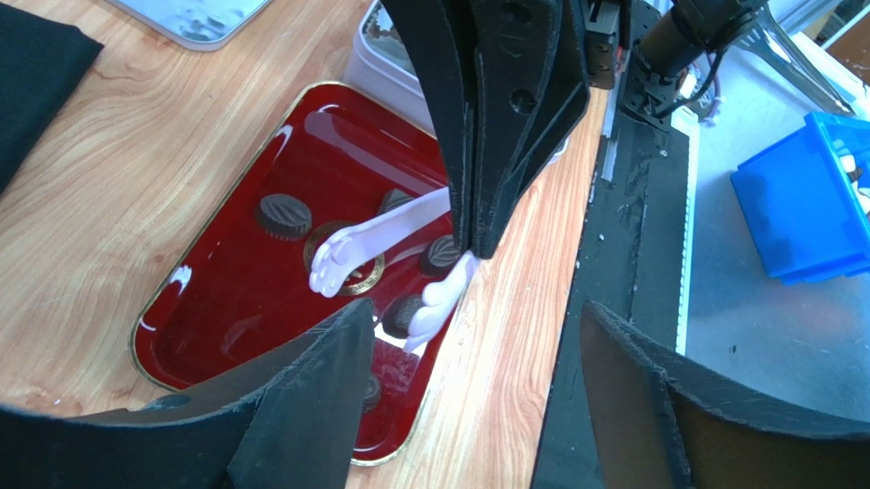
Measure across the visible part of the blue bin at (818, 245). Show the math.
True size ~ 16.4 cm
Edges: (807, 115), (865, 272)
Size in pixels = sqrt((865 - 807)**2 + (272 - 115)**2) = 167 px
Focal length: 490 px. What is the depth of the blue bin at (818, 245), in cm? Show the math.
Depth = focal length * true size / size in pixels = 490 * 16.4 / 167 = 48.1 cm
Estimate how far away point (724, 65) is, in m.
0.668
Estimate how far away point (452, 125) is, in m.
0.164
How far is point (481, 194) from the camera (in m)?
0.176
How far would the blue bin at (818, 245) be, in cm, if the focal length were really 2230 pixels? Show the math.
Depth = focal length * true size / size in pixels = 2230 * 16.4 / 167 = 219.0 cm
